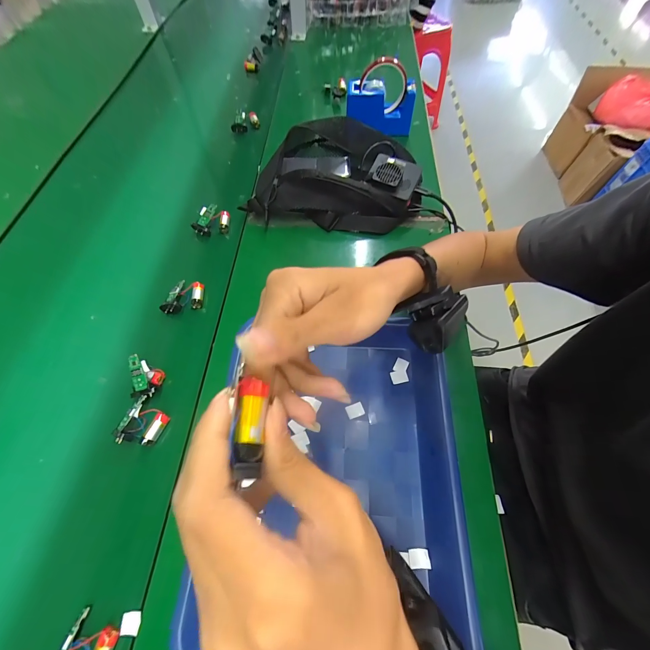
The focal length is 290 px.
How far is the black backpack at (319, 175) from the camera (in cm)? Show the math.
Edges: (258, 177), (420, 196)
Actual size ≈ 27.8 cm
Size in the image = sqrt((420 - 258)^2 + (196 - 177)^2) = 163 px
Distance = focal length * actual size / size in the image = 290 * 27.8 / 163 = 49.5 cm
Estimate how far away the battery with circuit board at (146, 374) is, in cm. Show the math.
Edges: (135, 353), (135, 396)
Actual size ≈ 5.3 cm
Size in the image = 396 - 353 = 43 px
Distance = focal length * actual size / size in the image = 290 * 5.3 / 43 = 35.7 cm
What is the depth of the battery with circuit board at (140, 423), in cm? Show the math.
Edges: (144, 399), (114, 440)
Actual size ≈ 6.0 cm
Size in the image = sqrt((144 - 114)^2 + (440 - 399)^2) = 51 px
Distance = focal length * actual size / size in the image = 290 * 6.0 / 51 = 34.1 cm
